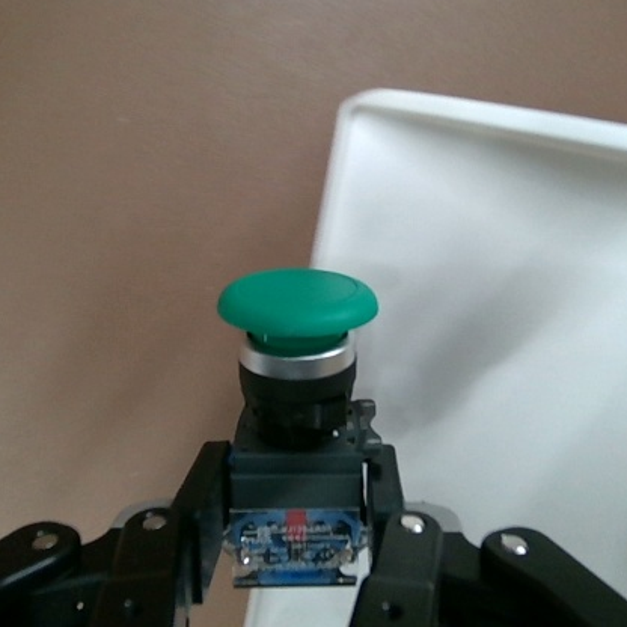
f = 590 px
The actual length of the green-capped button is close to 3.9 centimetres.
